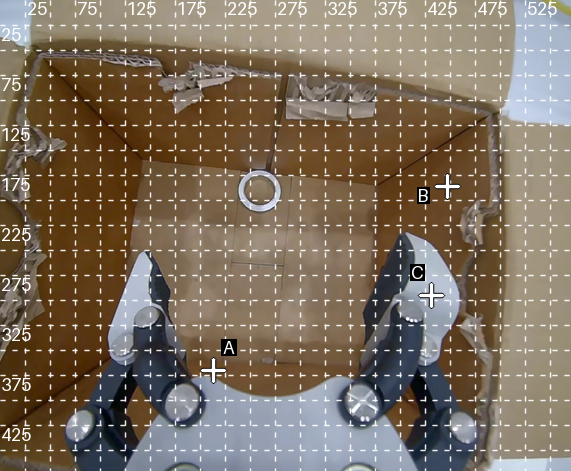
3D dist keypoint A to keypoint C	24.9 cm
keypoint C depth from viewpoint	8.0 cm
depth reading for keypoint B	19.2 cm
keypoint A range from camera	25.9 cm
